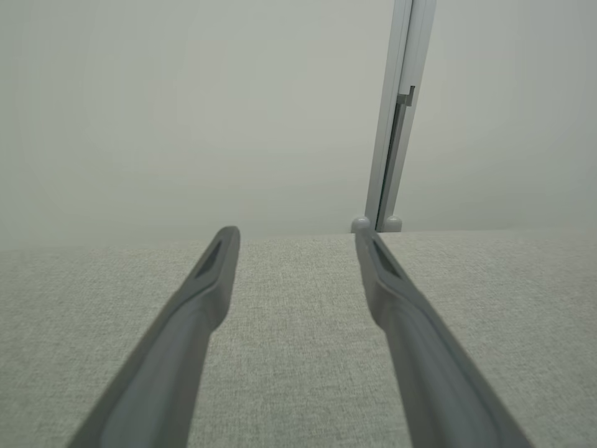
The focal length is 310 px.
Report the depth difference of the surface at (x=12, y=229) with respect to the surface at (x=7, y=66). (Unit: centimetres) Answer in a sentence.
It's 13.2 cm deeper.

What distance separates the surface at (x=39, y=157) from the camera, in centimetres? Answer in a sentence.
The camera is 53.0 cm from the surface at (x=39, y=157).

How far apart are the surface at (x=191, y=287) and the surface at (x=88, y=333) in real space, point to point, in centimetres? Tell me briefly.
Roughly 17.7 cm.

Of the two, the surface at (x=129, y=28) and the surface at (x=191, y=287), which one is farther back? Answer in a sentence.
I'd go with the surface at (x=129, y=28).

